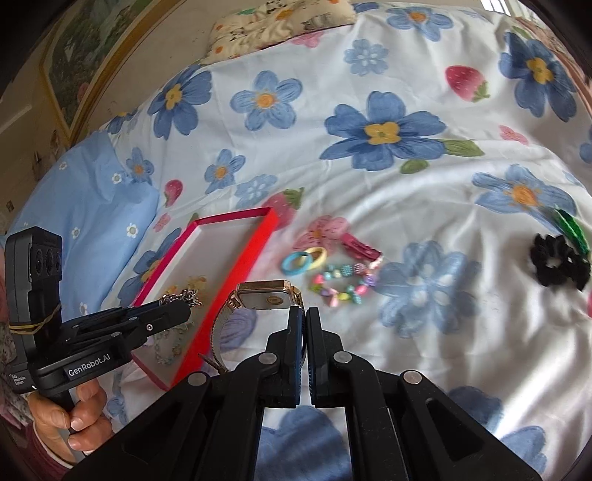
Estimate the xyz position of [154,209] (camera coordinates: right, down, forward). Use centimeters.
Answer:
(-53.1, -16.3, 69.7)

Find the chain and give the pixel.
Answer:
(182,296)

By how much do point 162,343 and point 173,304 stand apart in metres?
0.160

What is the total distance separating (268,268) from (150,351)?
21.7cm

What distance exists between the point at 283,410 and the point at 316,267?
0.162 meters

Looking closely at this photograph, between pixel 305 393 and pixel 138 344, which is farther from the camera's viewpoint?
pixel 305 393

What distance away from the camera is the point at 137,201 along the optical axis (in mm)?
637

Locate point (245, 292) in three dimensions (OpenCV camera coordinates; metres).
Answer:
(-0.032, 0.022, 0.127)

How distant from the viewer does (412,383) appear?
0.201 ft

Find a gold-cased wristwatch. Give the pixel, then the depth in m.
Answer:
(267,296), 0.128 m

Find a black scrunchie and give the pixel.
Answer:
(559,265)

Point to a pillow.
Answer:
(280, 26)

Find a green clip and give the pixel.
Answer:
(572, 228)

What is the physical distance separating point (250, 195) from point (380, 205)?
11.93 inches

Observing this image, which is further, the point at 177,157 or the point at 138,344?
the point at 177,157

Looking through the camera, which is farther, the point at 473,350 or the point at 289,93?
the point at 289,93

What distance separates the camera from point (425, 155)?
0.334 m

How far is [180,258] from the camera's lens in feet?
1.331

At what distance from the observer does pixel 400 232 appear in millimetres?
244

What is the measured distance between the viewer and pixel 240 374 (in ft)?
0.224

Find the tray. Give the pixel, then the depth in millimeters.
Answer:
[255, 244], 298 millimeters

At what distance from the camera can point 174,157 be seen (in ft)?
1.975

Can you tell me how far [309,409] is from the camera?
0.148 m
